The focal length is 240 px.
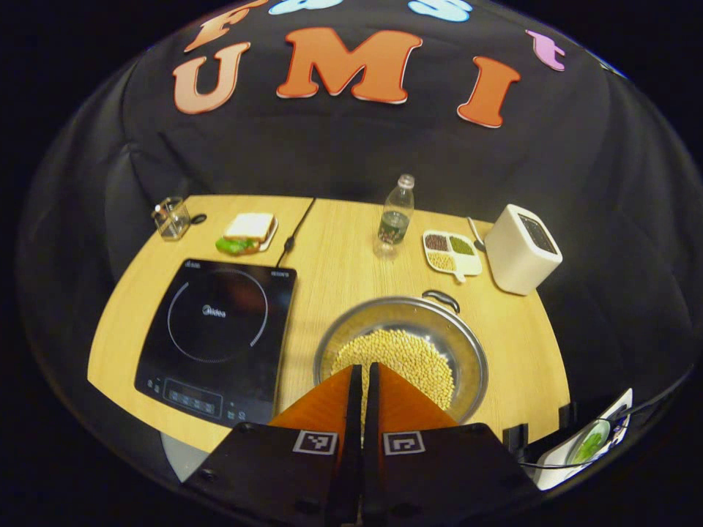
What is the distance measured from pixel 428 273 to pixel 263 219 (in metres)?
0.36

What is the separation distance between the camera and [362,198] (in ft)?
2.20

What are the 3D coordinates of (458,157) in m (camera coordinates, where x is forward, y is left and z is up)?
(0.534, -0.290, 0.333)

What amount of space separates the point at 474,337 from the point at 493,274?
223mm

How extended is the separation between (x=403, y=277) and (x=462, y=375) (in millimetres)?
225

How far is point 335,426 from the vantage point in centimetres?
7.4

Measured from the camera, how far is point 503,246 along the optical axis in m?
0.42

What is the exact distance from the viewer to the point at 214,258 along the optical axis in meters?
0.41

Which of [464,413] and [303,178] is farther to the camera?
[303,178]

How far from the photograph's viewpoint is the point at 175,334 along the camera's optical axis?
25.3 cm

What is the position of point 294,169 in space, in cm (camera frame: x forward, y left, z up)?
(59.3, 16.1, 29.7)

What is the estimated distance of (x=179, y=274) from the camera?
0.33 metres

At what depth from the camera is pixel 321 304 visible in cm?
36.3

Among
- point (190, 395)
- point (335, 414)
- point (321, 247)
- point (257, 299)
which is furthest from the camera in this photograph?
point (321, 247)

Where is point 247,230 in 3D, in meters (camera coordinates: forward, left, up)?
(0.422, 0.204, 0.074)

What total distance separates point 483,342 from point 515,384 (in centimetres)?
11.7

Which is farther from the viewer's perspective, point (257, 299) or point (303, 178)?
point (303, 178)

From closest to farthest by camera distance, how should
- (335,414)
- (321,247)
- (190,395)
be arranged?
(335,414)
(190,395)
(321,247)

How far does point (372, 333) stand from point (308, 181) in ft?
1.66

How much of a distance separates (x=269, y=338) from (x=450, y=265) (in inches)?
14.91

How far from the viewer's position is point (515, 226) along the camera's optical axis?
38.1cm

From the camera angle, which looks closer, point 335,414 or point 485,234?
point 335,414

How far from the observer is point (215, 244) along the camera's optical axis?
40.7cm
